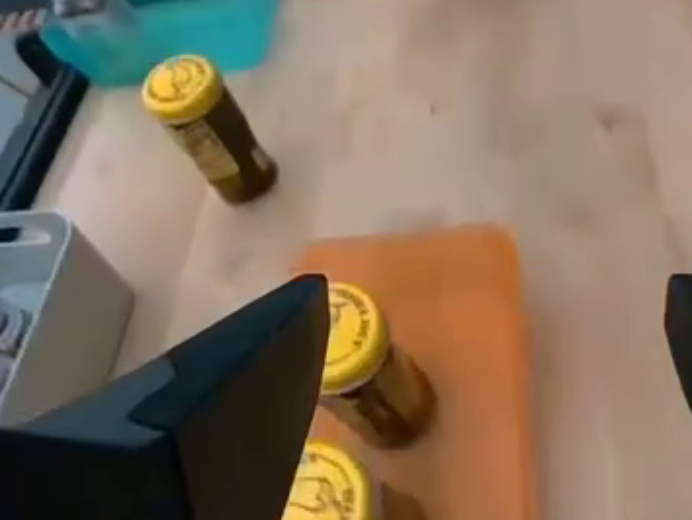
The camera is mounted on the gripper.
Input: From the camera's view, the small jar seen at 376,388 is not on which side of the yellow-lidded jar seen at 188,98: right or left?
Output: left
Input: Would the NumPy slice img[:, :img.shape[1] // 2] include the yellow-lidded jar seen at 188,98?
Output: yes
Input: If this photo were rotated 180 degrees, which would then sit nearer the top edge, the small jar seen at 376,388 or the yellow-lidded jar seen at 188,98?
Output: the small jar
